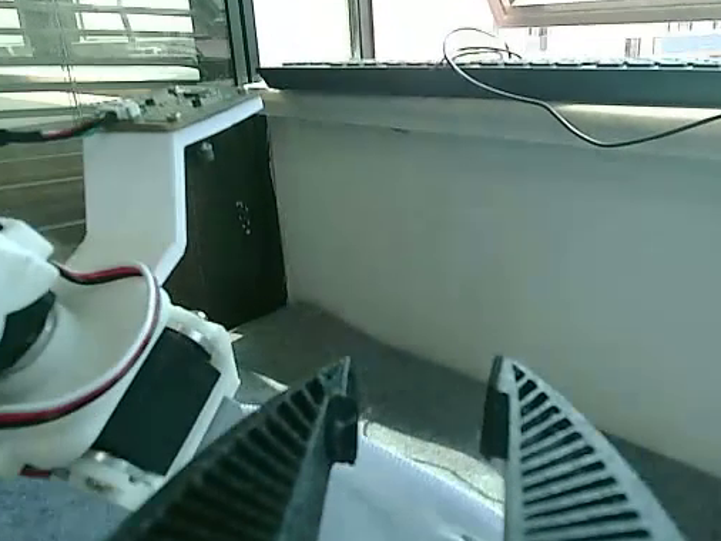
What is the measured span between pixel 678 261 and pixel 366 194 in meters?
0.314

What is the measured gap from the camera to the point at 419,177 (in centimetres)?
58.4

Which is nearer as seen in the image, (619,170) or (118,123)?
(118,123)

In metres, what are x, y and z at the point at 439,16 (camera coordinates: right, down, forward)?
(0.112, -0.360, 0.895)

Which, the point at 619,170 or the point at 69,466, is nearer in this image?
the point at 69,466

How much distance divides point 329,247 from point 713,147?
0.439 m

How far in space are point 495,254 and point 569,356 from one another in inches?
4.15

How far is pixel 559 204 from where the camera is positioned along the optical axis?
1.577ft

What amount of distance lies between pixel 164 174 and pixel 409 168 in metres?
0.434

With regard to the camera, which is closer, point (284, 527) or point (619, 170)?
point (284, 527)

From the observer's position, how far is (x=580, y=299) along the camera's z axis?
0.496 m

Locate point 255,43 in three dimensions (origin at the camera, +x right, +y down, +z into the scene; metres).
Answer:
(-0.118, -0.258, 0.734)

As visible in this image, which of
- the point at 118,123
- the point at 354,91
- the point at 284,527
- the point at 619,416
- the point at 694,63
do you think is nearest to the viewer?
the point at 284,527

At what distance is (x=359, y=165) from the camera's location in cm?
64.0

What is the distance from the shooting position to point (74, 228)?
67.4cm

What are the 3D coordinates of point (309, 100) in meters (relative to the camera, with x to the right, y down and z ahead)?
(-0.049, -0.166, 0.626)

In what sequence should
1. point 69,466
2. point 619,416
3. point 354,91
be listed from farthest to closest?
point 354,91 > point 619,416 > point 69,466

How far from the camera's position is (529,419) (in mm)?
105

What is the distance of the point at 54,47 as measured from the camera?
631 millimetres

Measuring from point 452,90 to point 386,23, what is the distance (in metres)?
0.403

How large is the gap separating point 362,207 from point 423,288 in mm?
107

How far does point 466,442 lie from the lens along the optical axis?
1.723 ft

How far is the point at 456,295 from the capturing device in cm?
59.9
